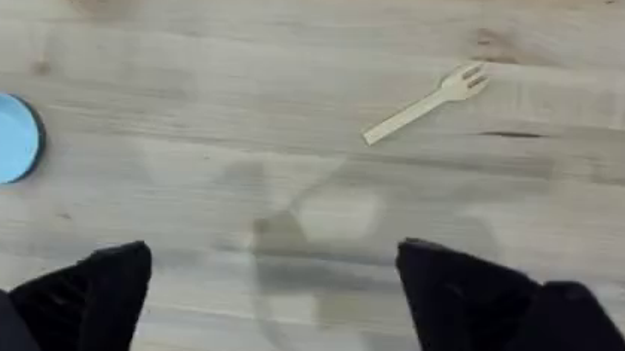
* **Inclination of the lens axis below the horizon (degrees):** 88
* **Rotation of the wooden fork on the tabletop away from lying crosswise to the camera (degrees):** 27
